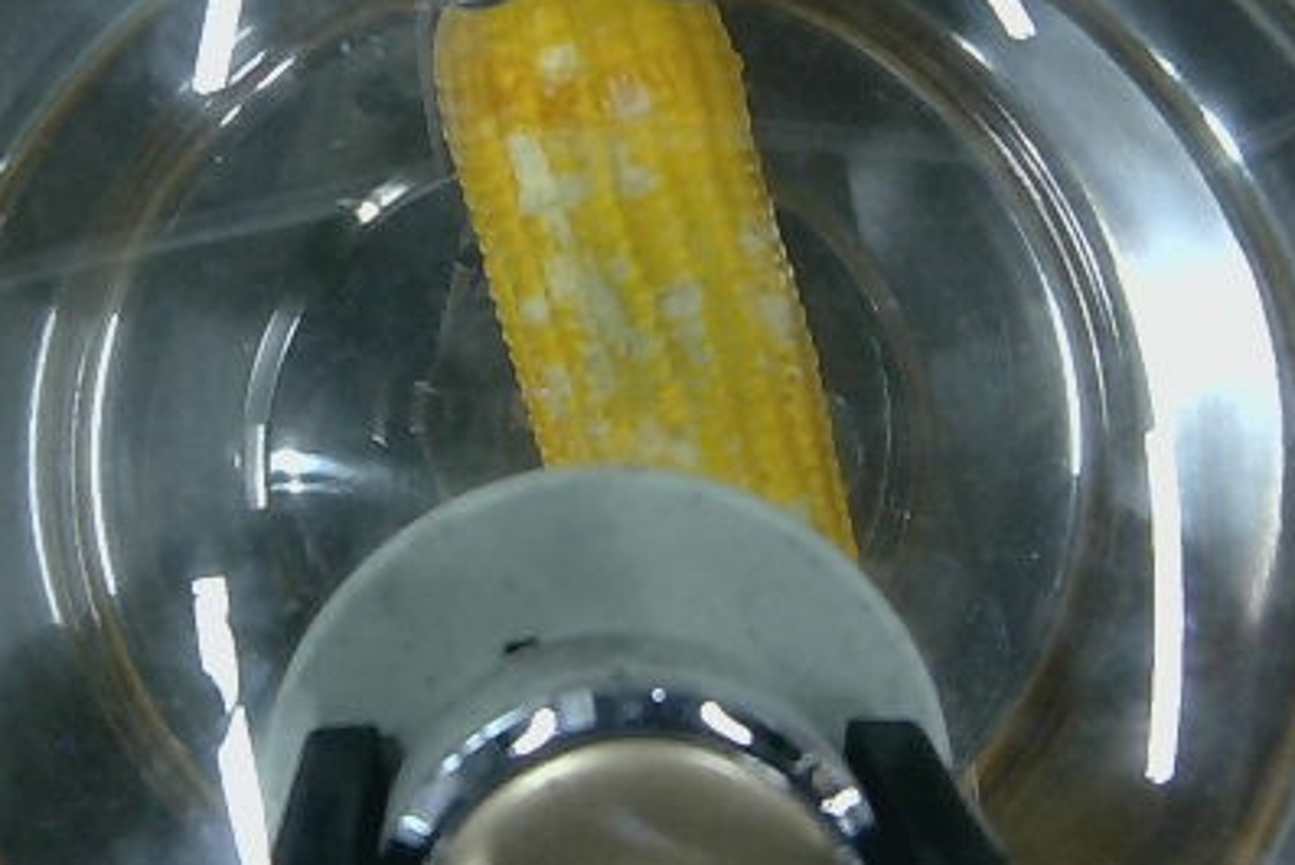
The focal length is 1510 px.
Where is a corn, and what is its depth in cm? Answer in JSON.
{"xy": [598, 128], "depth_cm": 22.6}
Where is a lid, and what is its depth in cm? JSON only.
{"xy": [1257, 592], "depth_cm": 21.2}
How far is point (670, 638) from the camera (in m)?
0.140
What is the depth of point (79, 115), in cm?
21.0
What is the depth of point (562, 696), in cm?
12.8
